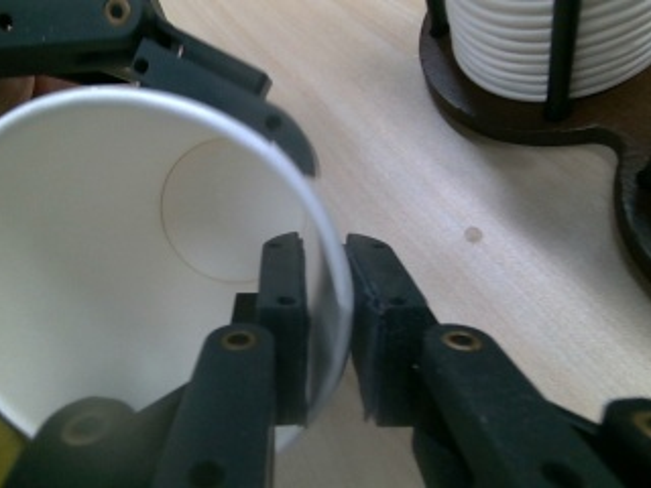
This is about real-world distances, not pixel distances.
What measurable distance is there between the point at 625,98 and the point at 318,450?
6.37 inches

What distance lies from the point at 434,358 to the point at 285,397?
0.078ft

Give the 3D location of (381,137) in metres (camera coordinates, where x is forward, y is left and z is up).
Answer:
(0.201, -0.025, 0.048)

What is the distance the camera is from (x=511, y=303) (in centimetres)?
15.7

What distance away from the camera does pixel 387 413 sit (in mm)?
74

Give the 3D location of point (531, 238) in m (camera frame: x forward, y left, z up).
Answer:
(0.163, -0.072, 0.002)

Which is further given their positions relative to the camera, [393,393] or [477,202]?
[477,202]

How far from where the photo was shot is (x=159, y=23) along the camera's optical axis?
0.314 ft

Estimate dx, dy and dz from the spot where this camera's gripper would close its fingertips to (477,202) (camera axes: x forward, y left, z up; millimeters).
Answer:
(62, -59, 22)

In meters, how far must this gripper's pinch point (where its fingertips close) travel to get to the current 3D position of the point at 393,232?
0.08

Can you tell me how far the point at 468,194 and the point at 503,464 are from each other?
0.462 ft

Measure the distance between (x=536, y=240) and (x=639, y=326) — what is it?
0.04 meters

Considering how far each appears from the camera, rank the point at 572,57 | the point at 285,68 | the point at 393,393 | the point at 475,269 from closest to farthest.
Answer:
the point at 393,393 < the point at 572,57 < the point at 475,269 < the point at 285,68

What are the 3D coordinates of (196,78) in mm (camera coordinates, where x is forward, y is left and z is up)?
(92, 28, 35)

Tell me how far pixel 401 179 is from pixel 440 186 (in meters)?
0.02

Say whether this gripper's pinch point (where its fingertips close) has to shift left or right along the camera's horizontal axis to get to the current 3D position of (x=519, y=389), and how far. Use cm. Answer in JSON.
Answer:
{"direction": "right", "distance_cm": 2.7}

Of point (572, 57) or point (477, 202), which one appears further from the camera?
point (477, 202)

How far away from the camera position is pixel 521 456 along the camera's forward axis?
0.159ft

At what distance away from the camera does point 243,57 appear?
0.836ft

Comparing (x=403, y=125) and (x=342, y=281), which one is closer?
(x=342, y=281)

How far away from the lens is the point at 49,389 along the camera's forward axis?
79 mm

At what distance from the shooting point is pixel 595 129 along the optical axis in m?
0.16

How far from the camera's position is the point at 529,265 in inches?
6.29

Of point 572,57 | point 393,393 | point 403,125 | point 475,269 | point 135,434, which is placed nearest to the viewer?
point 135,434

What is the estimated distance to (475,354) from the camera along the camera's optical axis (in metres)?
0.07

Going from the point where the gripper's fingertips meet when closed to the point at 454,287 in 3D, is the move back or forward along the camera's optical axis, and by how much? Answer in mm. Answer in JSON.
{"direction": "forward", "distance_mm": 53}
